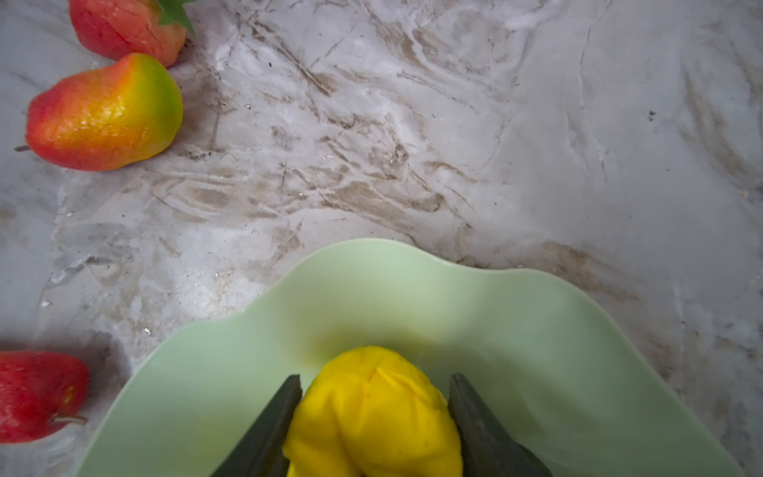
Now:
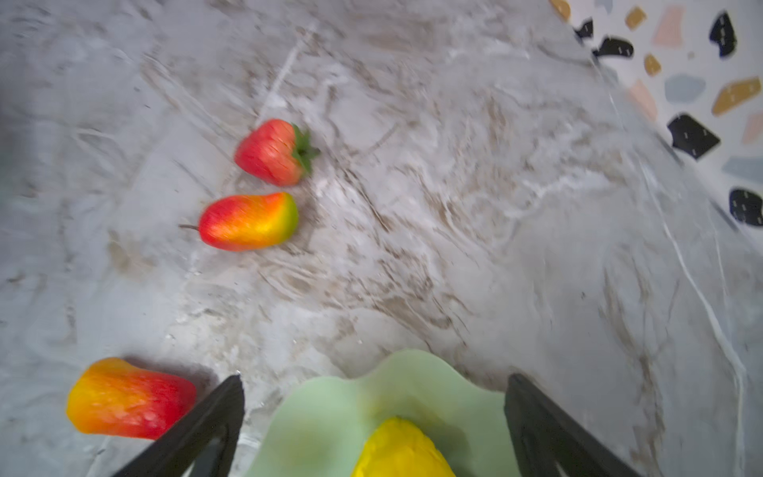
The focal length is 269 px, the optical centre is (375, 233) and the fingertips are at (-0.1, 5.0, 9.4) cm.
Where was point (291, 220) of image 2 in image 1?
[159, 94]
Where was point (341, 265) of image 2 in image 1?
[266, 157]
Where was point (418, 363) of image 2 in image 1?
[361, 256]
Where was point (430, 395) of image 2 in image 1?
[404, 298]
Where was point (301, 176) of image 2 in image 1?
[186, 45]
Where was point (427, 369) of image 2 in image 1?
[380, 262]
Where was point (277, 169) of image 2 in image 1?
[123, 22]
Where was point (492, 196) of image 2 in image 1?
[483, 4]
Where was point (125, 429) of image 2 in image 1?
out of view
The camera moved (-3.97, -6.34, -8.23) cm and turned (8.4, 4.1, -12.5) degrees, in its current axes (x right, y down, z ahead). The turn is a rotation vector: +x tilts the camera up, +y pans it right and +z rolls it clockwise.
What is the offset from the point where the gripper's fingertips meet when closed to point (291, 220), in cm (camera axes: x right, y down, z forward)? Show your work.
Match in image 1: (159, 94)
Lens distortion: small
Without the rotation = (159, 94) rotated by (-8.4, -4.1, 12.5) degrees = (175, 91)
Disparity in y = 91 - 220 = -129 px
Pixels from centre = 91 - 233 = -142 px
Depth = (focal length × move down - pixels from centre × move ahead) / disparity = (269 × (-6.34) - (-142) × (-8.23)) / (-129) = (-1705.46 - 1168.66) / (-129) = -2874.12 / (-129) = 22.3 cm
Right of the camera = (x - centre x) × depth / focal length = (291 - 375) × 22.3 / 269 = -7.0 cm
Down from the camera = (y - centre y) × depth / focal length = (220 - 233) × 22.3 / 269 = -1.1 cm
From the fingertips = (right, down, depth) - fingertips = (-7.0, -1.1, 22.3) - (-0.1, 5.0, 9.4) = (-6.9, -6.1, 12.9) cm
Between the fingers? no
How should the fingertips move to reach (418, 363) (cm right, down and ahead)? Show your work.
Match in image 1: (361, 256)
Lens distortion: small, but non-square pixels can throw off triangulation
Depth by eye ≈ 18.0 cm
Right of the camera ≈ 2.9 cm
Down from the camera ≈ 8.2 cm
From the fingertips = (right, down, depth) - fingertips = (2.9, 8.2, 18.0) - (-0.1, 5.0, 9.4) = (3.0, 3.2, 8.6) cm
Between the fingers? no
